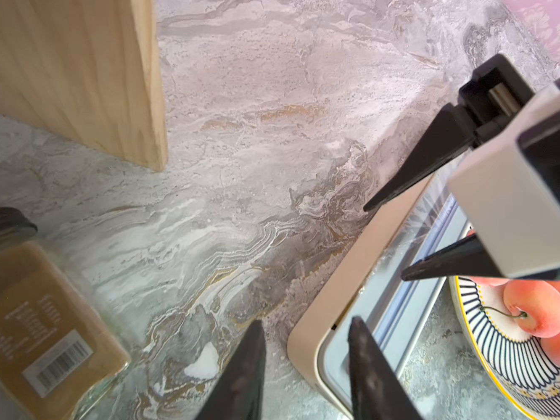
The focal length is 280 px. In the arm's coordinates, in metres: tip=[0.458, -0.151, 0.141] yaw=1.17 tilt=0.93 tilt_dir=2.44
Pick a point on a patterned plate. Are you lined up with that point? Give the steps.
Patterned plate: at (556, 397)
Spot straight below the gripper: (243, 314)
Offset right in the image ≈ 0.289 m
Offset up in the image ≈ -0.069 m
Image right, in the arm's axes = (cos(yaw), sin(yaw)) = (cos(1.17), sin(1.17)) = (0.390, 0.921)
Image up, in the arm's axes = (-sin(yaw), cos(yaw)) = (-0.921, 0.390)
Move = offset right × image right + offset up × image up = 0.289 × (0.390, 0.921) + (-0.069) × (-0.921, 0.390) = (0.176, 0.239) m
New position = tip + move = (0.458, -0.151) + (0.176, 0.239) = (0.634, 0.088) m
Distance to move = √(0.176² + 0.239²) = 0.297 m
Lined up (within 0.02 m)? 0.297 ≥ 0.02, so no
